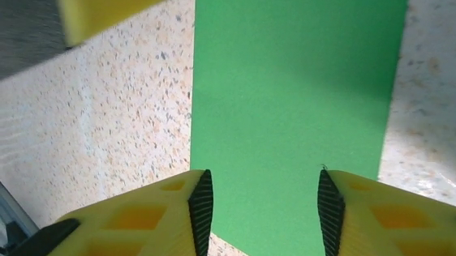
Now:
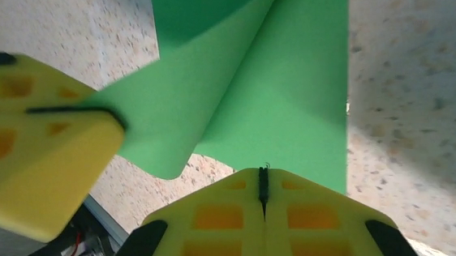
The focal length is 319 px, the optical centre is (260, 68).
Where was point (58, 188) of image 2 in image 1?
out of view
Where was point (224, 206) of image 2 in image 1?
on the gripper
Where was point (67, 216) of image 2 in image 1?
out of view
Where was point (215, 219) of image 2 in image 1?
on the gripper
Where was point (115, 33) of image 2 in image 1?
[136, 109]
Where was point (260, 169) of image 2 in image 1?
on the gripper
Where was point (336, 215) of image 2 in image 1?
on the gripper
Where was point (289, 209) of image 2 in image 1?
on the gripper
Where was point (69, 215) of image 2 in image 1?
out of view
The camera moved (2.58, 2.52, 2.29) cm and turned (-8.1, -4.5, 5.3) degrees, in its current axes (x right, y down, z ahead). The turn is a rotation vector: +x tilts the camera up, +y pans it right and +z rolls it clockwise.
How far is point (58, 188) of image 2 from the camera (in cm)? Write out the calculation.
Match in image 1: out of view, so can't triangulate
Estimated depth ≈ 8.7 cm
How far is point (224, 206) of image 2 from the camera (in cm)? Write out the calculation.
Match in image 1: it moves with the camera, so can't triangulate
Estimated depth ≈ 7.0 cm
